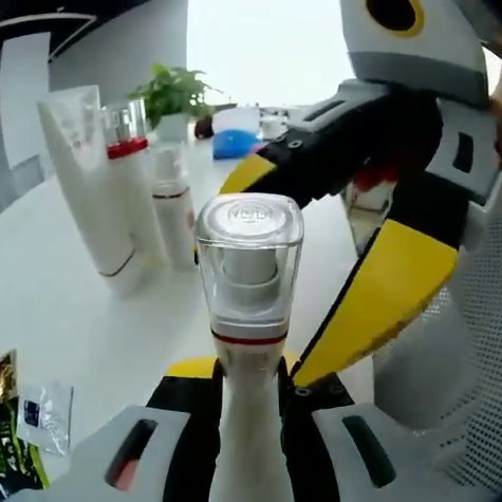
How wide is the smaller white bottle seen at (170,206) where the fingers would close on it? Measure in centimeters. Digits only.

3.2

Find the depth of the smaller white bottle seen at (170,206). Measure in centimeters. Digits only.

16.8

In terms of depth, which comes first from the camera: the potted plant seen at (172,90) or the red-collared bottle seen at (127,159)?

red-collared bottle

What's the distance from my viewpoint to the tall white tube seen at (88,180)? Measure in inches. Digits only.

4.8

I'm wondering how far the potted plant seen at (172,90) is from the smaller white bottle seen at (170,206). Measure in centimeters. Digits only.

81.2

